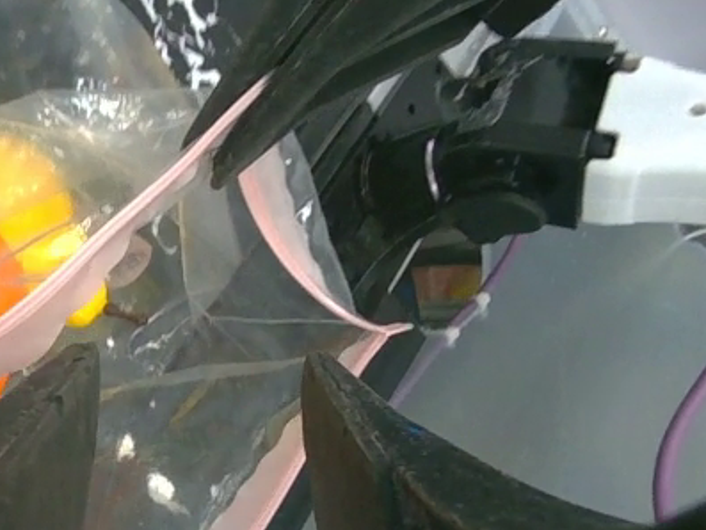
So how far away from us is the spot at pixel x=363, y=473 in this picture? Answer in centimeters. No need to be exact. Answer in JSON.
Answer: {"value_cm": 9}
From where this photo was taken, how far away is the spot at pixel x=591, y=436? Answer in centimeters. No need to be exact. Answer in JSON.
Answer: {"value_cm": 61}
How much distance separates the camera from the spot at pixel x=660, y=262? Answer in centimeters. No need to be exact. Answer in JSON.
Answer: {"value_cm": 70}
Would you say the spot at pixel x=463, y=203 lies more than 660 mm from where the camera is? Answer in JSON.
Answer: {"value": false}
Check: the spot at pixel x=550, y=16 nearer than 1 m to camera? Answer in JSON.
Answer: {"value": true}
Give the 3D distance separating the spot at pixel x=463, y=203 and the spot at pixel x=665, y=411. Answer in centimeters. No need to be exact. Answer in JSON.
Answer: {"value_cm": 39}
